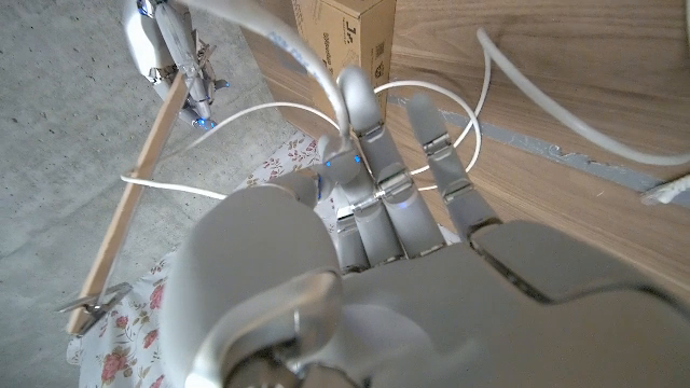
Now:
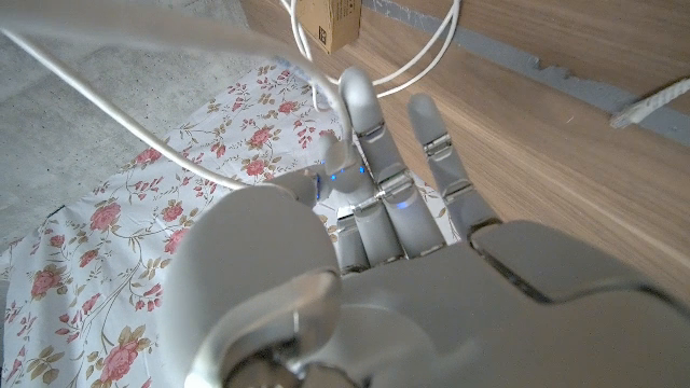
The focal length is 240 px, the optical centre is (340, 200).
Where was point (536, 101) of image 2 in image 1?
[563, 178]
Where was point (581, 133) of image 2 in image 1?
[614, 204]
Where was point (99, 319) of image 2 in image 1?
out of view
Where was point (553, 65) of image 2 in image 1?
[574, 152]
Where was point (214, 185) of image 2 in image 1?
hidden
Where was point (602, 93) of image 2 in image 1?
[625, 175]
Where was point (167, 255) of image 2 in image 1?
hidden
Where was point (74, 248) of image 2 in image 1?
[138, 329]
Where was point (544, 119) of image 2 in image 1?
[575, 192]
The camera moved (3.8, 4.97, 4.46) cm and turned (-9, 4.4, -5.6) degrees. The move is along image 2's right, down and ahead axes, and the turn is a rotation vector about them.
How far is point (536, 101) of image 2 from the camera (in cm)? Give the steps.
Match in image 1: (563, 178)
Lens distortion: small, but non-square pixels can throw off triangulation
Depth ≈ 24.7 cm
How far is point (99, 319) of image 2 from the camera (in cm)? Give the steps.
Match in image 1: out of view, so can't triangulate
Depth ≈ 46.2 cm
